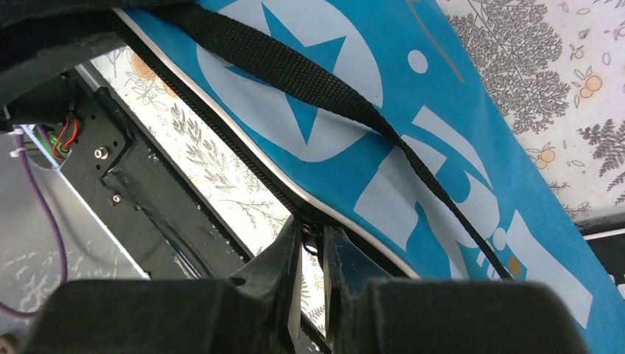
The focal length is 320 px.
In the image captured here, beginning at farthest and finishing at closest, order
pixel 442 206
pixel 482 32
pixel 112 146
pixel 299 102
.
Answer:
pixel 112 146
pixel 482 32
pixel 442 206
pixel 299 102

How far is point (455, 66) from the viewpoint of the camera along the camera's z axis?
236 millimetres

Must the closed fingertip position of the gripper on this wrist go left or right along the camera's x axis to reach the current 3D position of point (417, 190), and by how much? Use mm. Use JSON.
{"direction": "right", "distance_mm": 55}

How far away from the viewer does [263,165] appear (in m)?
0.125

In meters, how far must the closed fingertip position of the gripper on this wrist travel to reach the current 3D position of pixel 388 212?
0.035

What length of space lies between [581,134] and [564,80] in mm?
44

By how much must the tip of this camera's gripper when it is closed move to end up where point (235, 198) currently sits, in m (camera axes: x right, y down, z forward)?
(-0.083, 0.001, 0.186)

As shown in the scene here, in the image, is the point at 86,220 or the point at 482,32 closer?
the point at 482,32

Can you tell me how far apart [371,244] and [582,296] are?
0.686ft

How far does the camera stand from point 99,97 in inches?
13.96

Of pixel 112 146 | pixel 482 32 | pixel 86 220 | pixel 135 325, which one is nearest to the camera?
pixel 135 325

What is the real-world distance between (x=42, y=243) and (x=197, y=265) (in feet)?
0.798

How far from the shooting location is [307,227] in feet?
0.415

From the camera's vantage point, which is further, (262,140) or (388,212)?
(388,212)

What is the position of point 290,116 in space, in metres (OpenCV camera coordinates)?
(-0.011, -0.029, 0.141)

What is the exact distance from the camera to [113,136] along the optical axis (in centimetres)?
35.3

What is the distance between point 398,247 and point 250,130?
82 mm

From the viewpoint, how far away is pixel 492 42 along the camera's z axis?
248 millimetres

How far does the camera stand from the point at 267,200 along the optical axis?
327 millimetres

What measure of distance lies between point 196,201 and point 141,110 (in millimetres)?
116

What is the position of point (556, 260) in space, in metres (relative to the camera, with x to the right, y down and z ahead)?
(0.179, 0.060, 0.234)

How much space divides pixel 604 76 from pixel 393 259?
9.20 inches

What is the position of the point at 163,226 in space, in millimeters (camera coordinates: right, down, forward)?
(-175, 53, 364)

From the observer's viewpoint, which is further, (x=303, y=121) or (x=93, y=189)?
(x=93, y=189)

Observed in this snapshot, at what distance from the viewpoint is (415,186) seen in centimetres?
16.8

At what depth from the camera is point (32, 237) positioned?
1.407 feet

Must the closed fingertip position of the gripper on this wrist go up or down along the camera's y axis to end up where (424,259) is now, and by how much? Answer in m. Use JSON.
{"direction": "down", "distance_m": 0.020}
